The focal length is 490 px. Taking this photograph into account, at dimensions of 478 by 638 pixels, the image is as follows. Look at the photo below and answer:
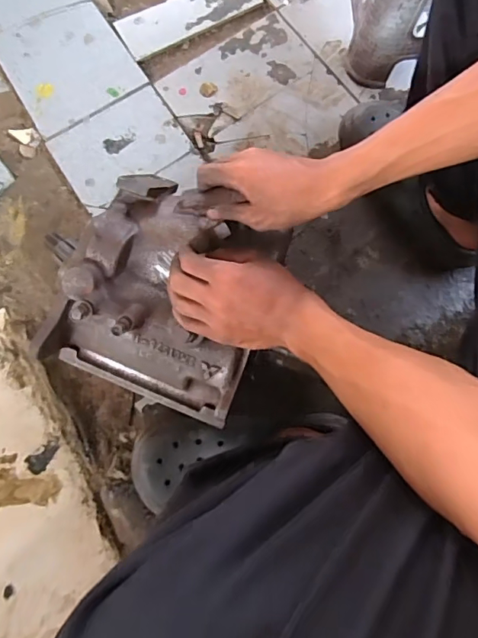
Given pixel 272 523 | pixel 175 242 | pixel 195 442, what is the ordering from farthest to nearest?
pixel 195 442 > pixel 175 242 > pixel 272 523

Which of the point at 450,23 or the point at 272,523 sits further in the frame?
the point at 450,23

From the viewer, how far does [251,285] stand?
0.446m

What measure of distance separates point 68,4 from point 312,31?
420 mm

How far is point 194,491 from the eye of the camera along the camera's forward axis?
1.449 feet

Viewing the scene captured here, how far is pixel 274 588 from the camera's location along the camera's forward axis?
21.6 centimetres

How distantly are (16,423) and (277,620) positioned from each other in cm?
57.4

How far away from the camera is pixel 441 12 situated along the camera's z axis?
0.392 meters

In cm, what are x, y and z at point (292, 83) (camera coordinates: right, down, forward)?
(8.6, -37.9, 73.2)

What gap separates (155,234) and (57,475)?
1.186 ft

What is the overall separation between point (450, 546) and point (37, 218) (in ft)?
2.178

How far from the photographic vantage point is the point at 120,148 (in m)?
0.717

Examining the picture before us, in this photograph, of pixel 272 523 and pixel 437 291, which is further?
pixel 437 291

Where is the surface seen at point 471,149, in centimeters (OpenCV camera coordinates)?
(17.7, -13.0, 35.6)

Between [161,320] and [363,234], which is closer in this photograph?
[161,320]

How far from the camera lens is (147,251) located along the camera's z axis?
512 millimetres

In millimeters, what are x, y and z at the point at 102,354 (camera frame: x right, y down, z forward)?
(-147, 32, 553)

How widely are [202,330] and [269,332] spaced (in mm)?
63

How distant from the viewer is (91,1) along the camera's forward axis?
75.5cm

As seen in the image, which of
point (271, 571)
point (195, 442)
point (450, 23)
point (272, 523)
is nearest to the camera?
point (271, 571)

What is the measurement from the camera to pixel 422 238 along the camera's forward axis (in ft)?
2.316

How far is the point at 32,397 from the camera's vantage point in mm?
692

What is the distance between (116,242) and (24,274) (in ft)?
0.932
